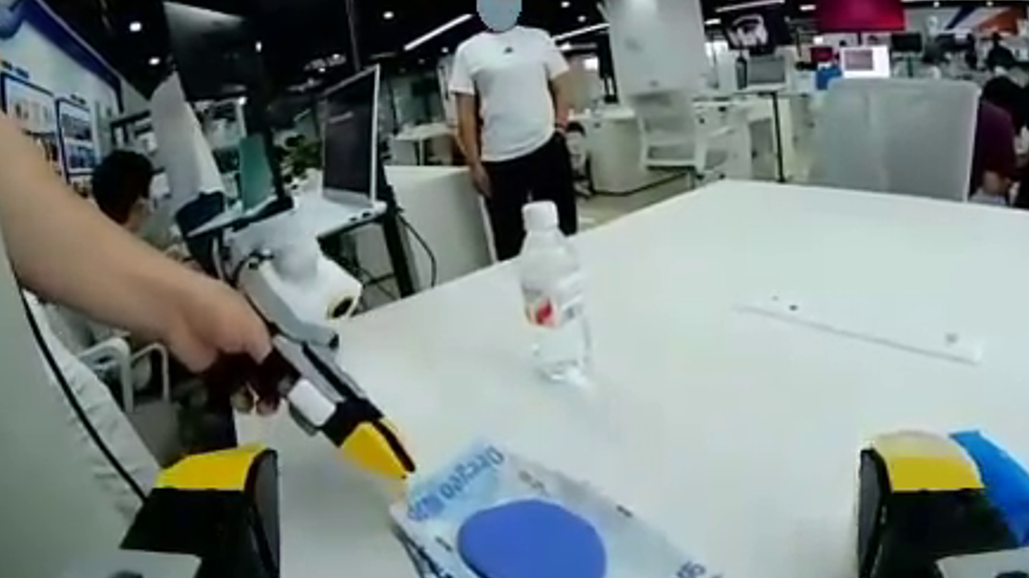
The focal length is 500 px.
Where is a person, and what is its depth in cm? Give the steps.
Position in the image: (508, 105)
Edges: (456, 121), (567, 113)
Span in the image = √((567 − 456)² + (121 − 113)²) = 111 px
Physical span ≈ 45.7 cm
Depth = focal length × physical span / span in the image = 500 × 45.7 / 111 = 205.9 cm
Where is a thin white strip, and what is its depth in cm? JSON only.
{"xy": [868, 328], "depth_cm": 46.7}
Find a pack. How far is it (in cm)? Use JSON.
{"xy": [548, 567], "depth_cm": 27.0}
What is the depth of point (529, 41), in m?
1.975
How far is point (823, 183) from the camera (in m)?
1.126
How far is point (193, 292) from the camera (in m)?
0.285
